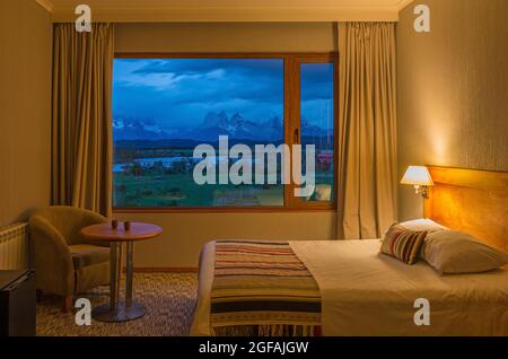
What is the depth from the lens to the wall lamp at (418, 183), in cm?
392.2
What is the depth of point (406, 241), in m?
3.240
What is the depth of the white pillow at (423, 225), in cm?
350.8
